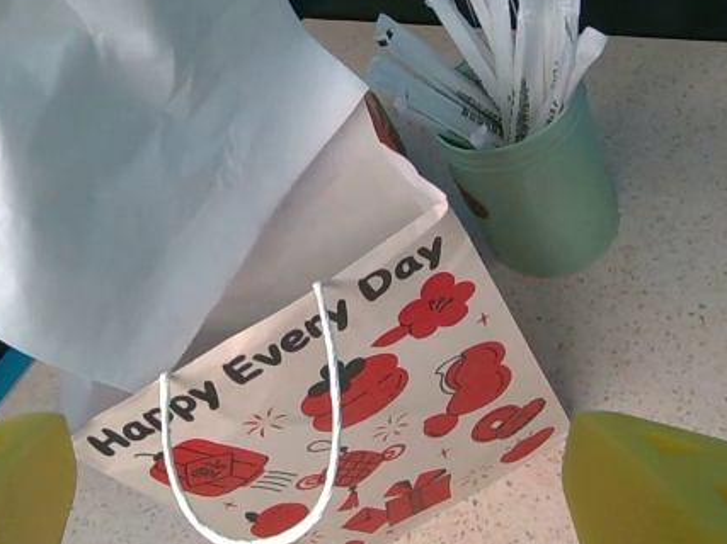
Question: The large white paper sheet near <126, 106> on the left side of the tool?
Answer: yes

Question: How far ahead of the fingertips, along the gripper's axis, is the large white paper sheet near <126, 106>?
Answer: 6.9 inches

